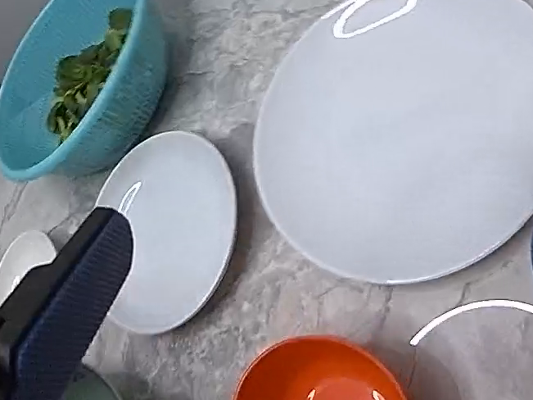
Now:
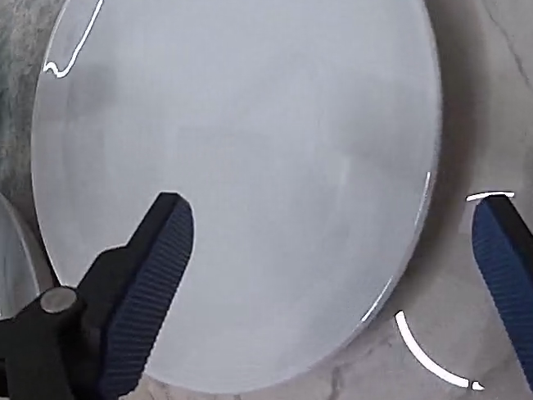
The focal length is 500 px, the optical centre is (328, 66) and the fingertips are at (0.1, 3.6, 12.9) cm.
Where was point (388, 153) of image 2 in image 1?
[528, 162]
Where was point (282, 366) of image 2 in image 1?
[428, 271]
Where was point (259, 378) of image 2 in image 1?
[408, 276]
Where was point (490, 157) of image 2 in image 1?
out of view
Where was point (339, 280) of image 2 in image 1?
[479, 224]
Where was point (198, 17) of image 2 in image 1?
[422, 62]
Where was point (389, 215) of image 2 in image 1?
[521, 194]
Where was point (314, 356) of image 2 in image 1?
[451, 268]
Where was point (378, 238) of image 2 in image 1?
[510, 205]
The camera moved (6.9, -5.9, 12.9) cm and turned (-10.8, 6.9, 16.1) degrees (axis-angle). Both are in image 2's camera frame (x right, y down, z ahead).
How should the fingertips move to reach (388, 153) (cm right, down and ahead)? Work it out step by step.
Same point in image 1: (528, 162)
Lens distortion: large, but it mostly cancels out here
With the camera's turn undone = (528, 162) rotated by (10.8, -6.9, -16.1) degrees = (465, 18)
Parallax in y = 18 - 153 = -135 px
Pixels from centre = 18 - 66 = -48 px
Depth = (focal length * move down - pixels from centre * move ahead) / parallax = (500 * (-5.9) - (-48) * 12.9) / (-135) = (-2950 - (-619.2)) / (-135) = -2330.8 / (-135) = 17.3 cm
Right of the camera = (x - centre x) * depth / focal length = (388 - 328) * 17.3 / 500 = 2.1 cm
Down from the camera = (y - centre y) * depth / focal length = (153 - 66) * 17.3 / 500 = 3.0 cm
From the fingertips = (right, down, depth) - fingertips = (2.1, 3.0, 17.3) - (0.1, 3.6, 12.9) = (2.0, -0.6, 4.4) cm
Would the fingertips close on that exact spot? no
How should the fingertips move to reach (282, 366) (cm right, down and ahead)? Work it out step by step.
Same point in image 1: (428, 271)
Lens distortion: too large to triangulate
Estimated depth ~ 16.2 cm
Right of the camera ~ -1.7 cm
Down from the camera ~ 11.2 cm
From the fingertips = (right, down, depth) - fingertips = (-1.7, 11.2, 16.2) - (0.1, 3.6, 12.9) = (-1.8, 7.6, 3.3) cm
Would the fingertips close on that exact spot? no
